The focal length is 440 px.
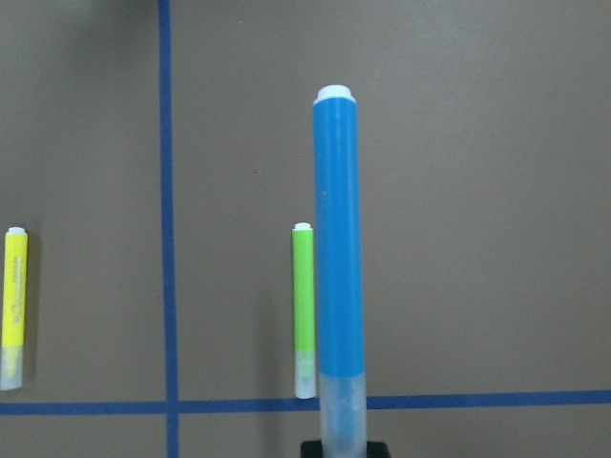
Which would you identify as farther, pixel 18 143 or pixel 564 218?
pixel 18 143

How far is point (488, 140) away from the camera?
1.195 feet

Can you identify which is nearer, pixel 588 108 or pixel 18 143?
pixel 588 108

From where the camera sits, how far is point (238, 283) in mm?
368

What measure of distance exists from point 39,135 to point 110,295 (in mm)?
158

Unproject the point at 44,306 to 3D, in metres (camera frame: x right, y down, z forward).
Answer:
(-0.224, 0.068, 0.377)

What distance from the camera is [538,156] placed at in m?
0.360

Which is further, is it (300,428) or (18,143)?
(18,143)

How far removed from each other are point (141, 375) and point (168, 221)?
0.131 meters

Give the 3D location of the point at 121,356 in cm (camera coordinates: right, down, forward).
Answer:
(-15.5, 10.9, 37.0)

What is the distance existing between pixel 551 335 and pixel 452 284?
0.086 m

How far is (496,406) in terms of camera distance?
1.143 ft

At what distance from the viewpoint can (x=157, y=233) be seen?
0.377 m

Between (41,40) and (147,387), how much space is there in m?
0.325

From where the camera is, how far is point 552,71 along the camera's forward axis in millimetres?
364

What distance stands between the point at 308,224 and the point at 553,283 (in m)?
0.202

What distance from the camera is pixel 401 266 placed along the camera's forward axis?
0.364 meters

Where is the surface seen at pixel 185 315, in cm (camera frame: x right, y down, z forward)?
(-10.1, 7.4, 36.9)

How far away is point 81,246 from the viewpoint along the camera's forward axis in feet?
1.246

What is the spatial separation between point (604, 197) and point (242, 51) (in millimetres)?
325

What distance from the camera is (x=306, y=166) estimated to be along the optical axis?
0.373 metres
